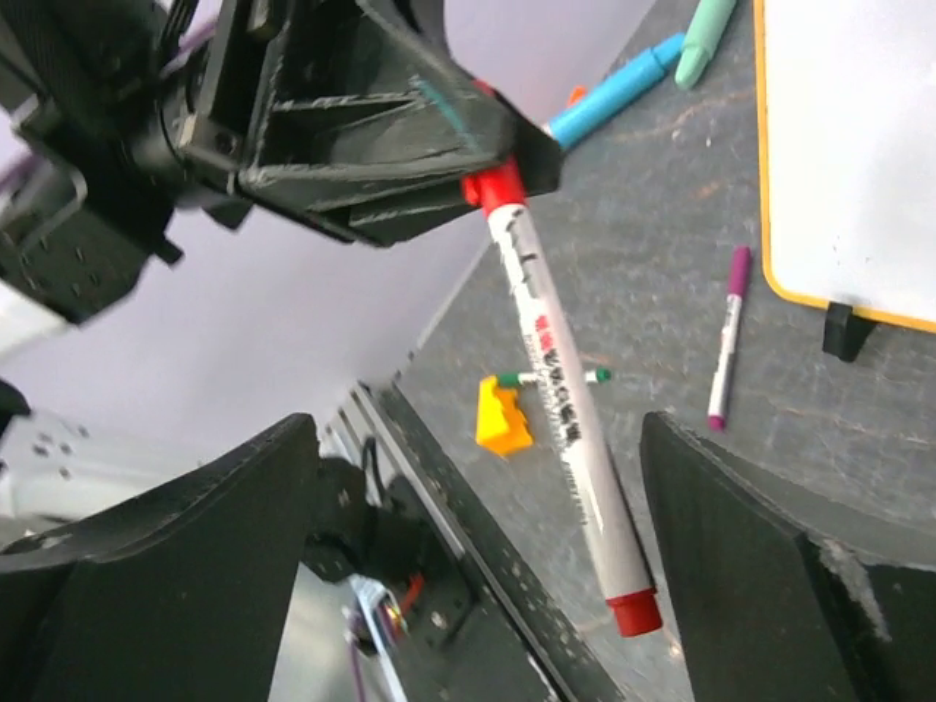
If the pink-tipped marker at pixel [740, 263] were pushed toward the right edge of the photo, would it get horizontally farther from the white marker at pixel [495, 190]?
(A) no
(B) yes
B

If the arm must approach the white marker at pixel [495, 190] from the side without crossing over the pink-tipped marker at pixel [740, 263] in the image, should it come from the left or right?
(A) left
(B) right
A

For someone looking through this camera's viewfinder, is the board at pixel [933, 106] on their left or right?
(A) left
(B) right
B

Does the white marker at pixel [495, 190] fall short of being as close to the camera as the pink-tipped marker at pixel [740, 263]?
(A) yes
(B) no
B

